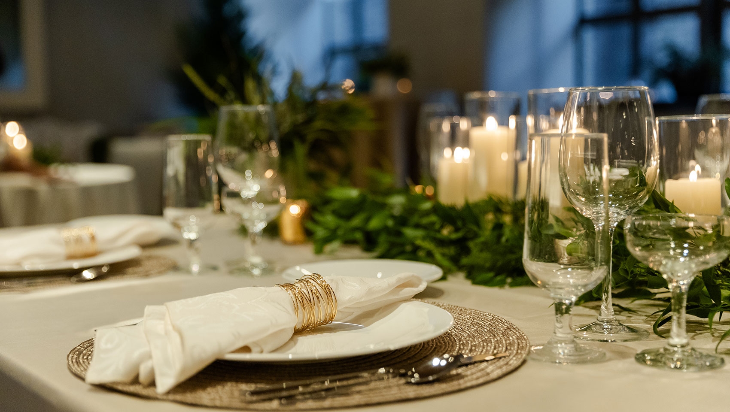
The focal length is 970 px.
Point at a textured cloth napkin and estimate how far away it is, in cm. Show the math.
Location: (223, 329)
Edges: (89, 367), (425, 282)
Apparent span = √((425 − 89)² + (367 − 282)²) = 347 px
Actual span ≈ 27.6 cm
Distance from the camera = focal length × actual span ÷ apparent span = 970 × 27.6 ÷ 347 = 77.2 cm
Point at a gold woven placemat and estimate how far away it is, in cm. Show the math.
Location: (250, 374)
Edges: (74, 374), (527, 349)
Apparent span = √((527 − 74)² + (374 − 349)²) = 454 px
Actual span ≈ 36.3 cm
Distance from the camera = focal length × actual span ÷ apparent span = 970 × 36.3 ÷ 454 = 77.6 cm
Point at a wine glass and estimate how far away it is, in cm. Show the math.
Location: (624, 177)
Edges: (611, 340), (615, 87)
Apparent span = √((615 − 611)² + (340 − 87)²) = 253 px
Actual span ≈ 22.9 cm
Distance from the camera = focal length × actual span ÷ apparent span = 970 × 22.9 ÷ 253 = 87.8 cm
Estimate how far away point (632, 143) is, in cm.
87.3
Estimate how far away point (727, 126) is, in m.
0.929
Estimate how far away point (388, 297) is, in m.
0.892
